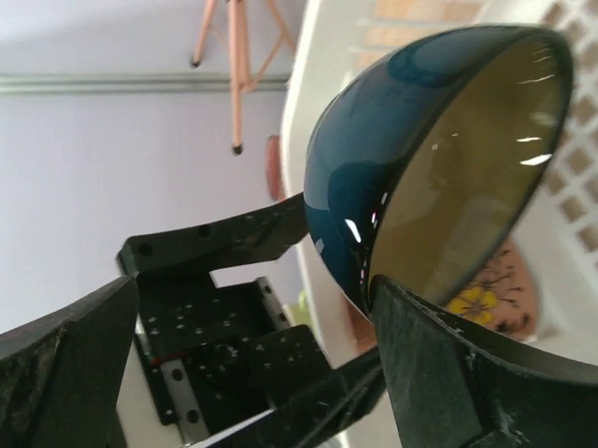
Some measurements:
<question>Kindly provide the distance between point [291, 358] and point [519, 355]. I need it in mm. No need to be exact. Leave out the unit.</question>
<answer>153</answer>
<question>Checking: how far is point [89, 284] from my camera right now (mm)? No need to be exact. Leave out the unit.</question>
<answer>772</answer>
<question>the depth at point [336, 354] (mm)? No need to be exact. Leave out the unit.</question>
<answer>288</answer>
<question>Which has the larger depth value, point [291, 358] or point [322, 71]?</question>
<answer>point [322, 71]</answer>
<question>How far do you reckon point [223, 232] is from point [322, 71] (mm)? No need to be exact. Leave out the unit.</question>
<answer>160</answer>
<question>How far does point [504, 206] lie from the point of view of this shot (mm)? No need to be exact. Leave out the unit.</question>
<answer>198</answer>
